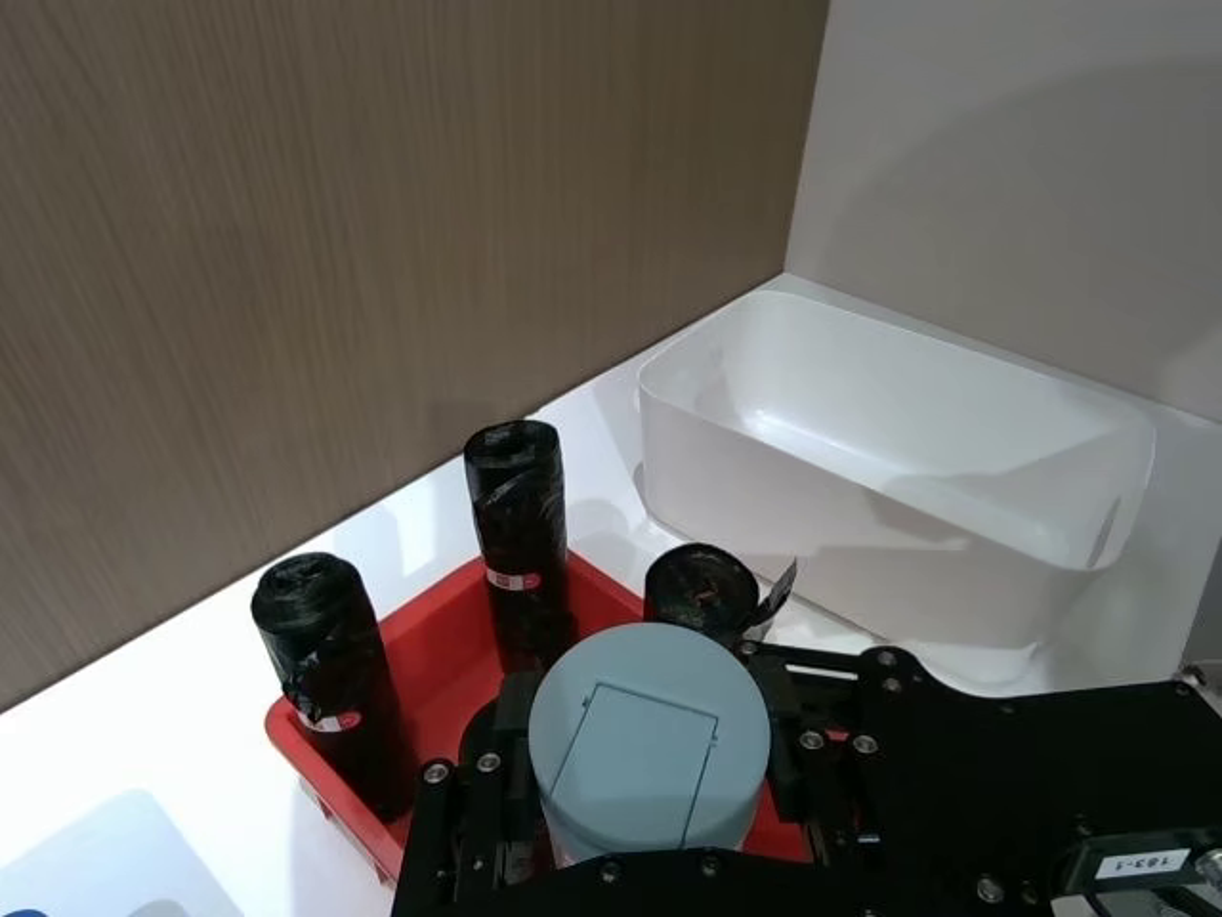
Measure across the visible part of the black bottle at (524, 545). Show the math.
Real size ≈ 4.3 cm
Opposite edges: (482, 552), (566, 540)
Apparent size = √((566 − 482)² + (552 − 540)²) = 85 px
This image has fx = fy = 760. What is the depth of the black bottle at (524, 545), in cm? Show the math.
Distance = focal length × real size ÷ apparent size = 760 × 4.3 ÷ 85 = 38.4 cm
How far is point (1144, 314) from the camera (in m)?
0.68
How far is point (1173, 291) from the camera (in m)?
0.66
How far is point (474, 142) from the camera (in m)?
0.50
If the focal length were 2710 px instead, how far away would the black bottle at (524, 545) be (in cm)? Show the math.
Distance = focal length × real size ÷ apparent size = 2710 × 4.3 ÷ 85 = 137.1 cm
